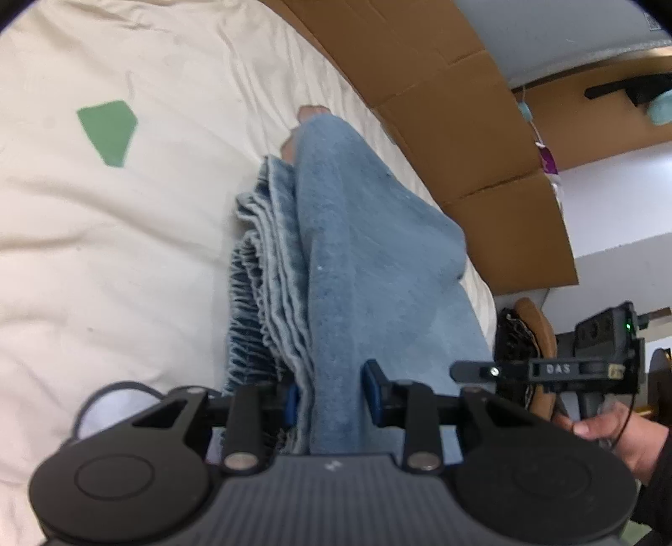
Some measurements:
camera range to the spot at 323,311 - 0.116 m
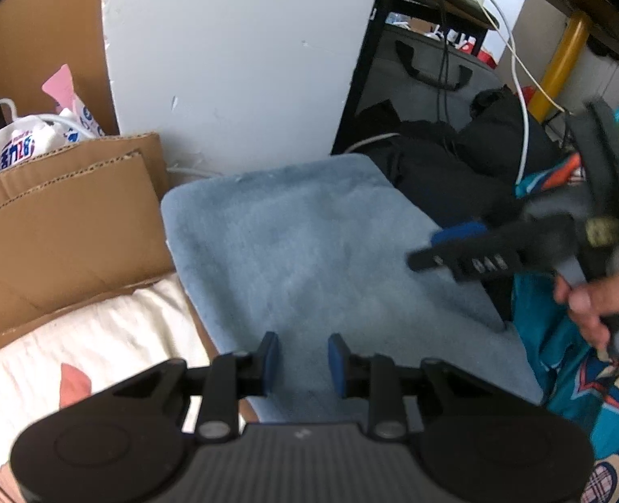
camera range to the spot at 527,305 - 0.265 m
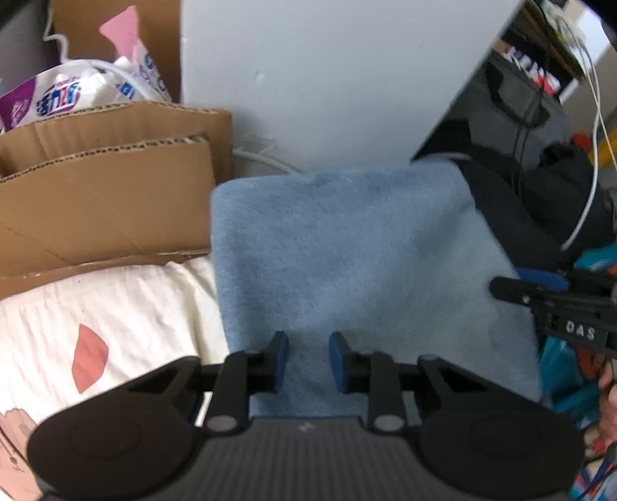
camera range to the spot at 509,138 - 0.420 m
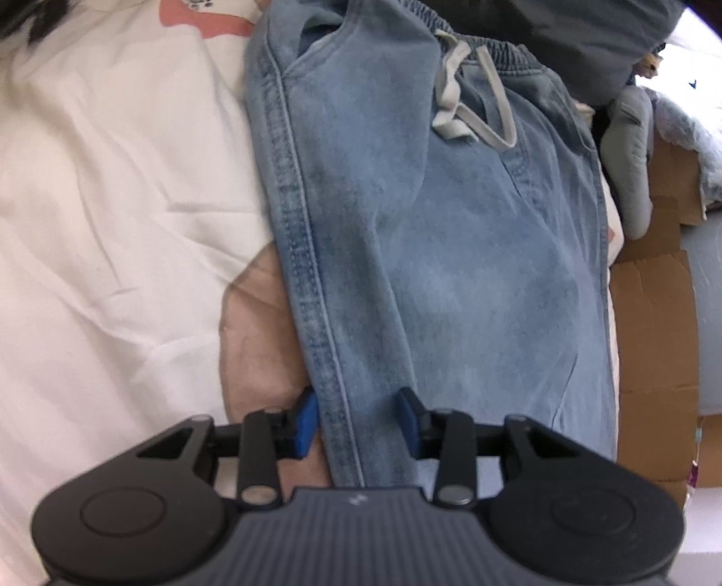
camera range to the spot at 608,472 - 0.055 m
